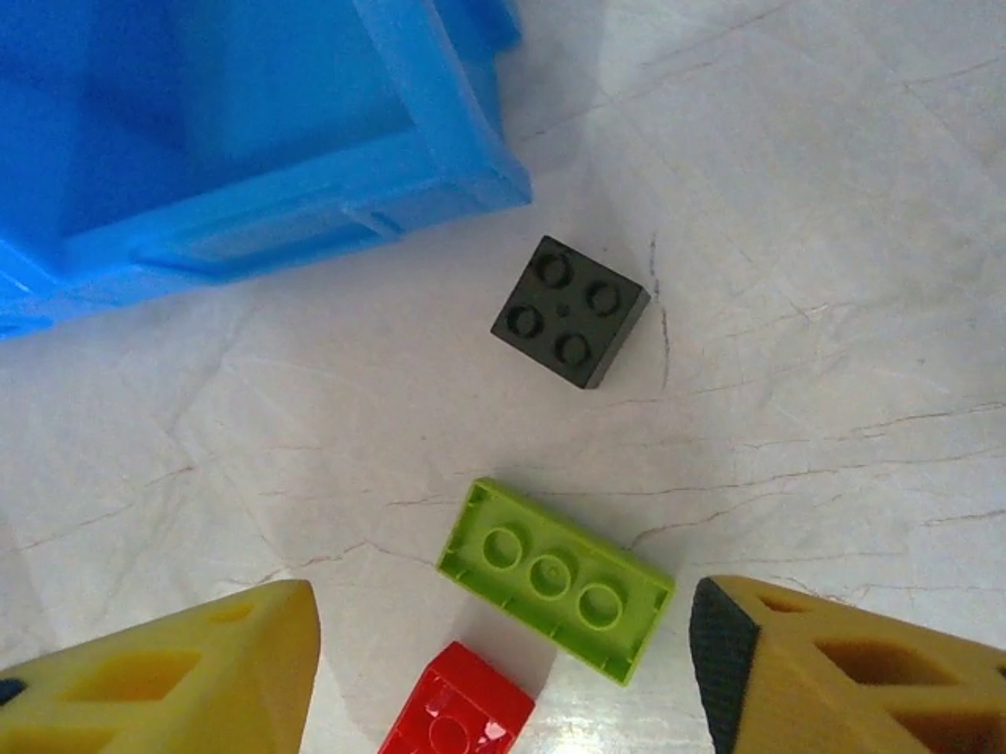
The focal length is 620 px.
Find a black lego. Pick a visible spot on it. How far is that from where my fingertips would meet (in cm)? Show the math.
Where the fingertips would meet: pixel (505, 612), depth ≈ 9.3 cm
Black lego: pixel (569, 311), depth ≈ 17.1 cm
Ahead = object depth − fingertip depth = 17.1 − 9.3 = 7.8 cm
Right of the fingertips ≈ 1.9 cm
Down from the fingertips ≈ -5.4 cm
Straight-line distance = √(ahead² + right² + down²) = √(7.8² + 1.9² + (-5.4)²) = 9.7 cm
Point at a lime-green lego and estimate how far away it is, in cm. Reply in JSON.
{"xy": [555, 578], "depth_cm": 18.1}
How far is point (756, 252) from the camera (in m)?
0.171
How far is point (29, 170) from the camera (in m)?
0.179
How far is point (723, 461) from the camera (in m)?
0.173
